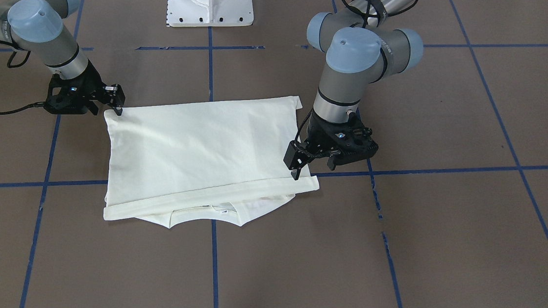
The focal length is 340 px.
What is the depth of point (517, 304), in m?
0.748
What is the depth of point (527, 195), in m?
0.849
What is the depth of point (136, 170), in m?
0.822
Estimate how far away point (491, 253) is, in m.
0.785
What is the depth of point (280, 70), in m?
0.975
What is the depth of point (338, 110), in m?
0.582
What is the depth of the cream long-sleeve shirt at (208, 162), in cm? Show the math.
Opposite edges: (205, 101), (212, 222)
Physical size ≈ 31.2 cm
Apparent size = √((212 − 205)² + (222 − 101)²) = 121 px
Depth = focal length × physical size / apparent size = 340 × 31.2 / 121 = 87.7 cm
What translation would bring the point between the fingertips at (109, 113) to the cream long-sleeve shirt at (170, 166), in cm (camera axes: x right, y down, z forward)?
16.7, 13.2, -4.2
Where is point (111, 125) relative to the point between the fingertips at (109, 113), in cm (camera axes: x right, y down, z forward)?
1.1, 3.3, -1.6
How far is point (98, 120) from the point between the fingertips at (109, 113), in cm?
4.0
